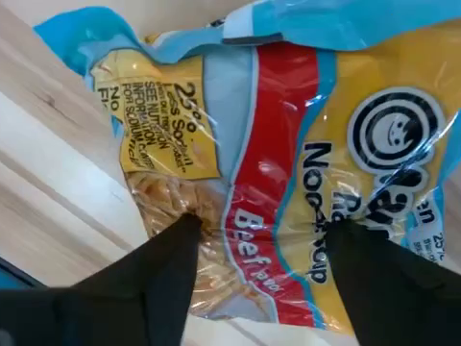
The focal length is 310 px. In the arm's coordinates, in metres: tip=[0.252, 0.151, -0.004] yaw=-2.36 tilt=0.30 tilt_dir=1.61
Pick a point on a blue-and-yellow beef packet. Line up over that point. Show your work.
Blue-and-yellow beef packet: pixel (309, 164)
Spot straight below the gripper: (265, 228)
Error right in the image ~ 0.012 m
Error up in the image ~ 0.032 m
Image right, in the arm's axes = (cos(yaw), sin(yaw)) = (cos(-2.36), sin(-2.36)) = (-0.710, -0.704)
Image up, in the arm's axes = (-sin(yaw), cos(yaw)) = (0.704, -0.710)
Move = error right * image right + error up * image up = 0.012 * (-0.710, -0.704) + 0.032 * (0.704, -0.710) = (0.014, -0.031) m
Target = tip + move = (0.252, 0.151) + (0.014, -0.031) = (0.266, 0.120) m
Distance to move = sqrt(0.014**2 + (-0.031)**2) = 0.034 m
Lined up before the move (within 0.02 m)? 0.034 >= 0.02, so no
